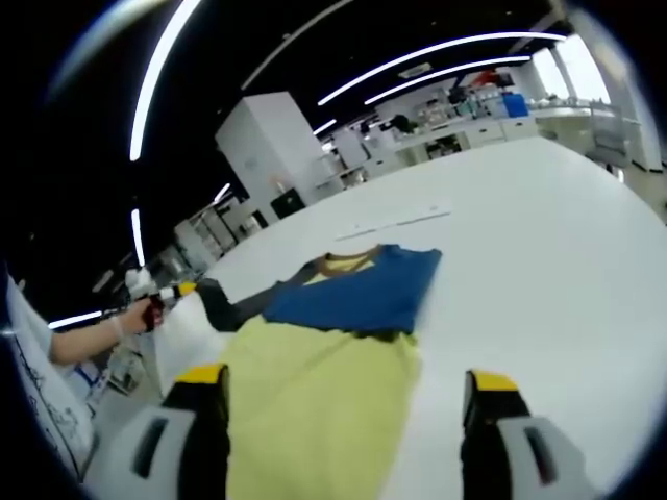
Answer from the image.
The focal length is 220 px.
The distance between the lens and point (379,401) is 15.7 cm.
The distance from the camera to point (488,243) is 25.6 cm.
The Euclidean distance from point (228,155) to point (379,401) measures 363.8 cm.
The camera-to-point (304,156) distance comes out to 270.3 cm.
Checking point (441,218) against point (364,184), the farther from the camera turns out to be point (364,184).
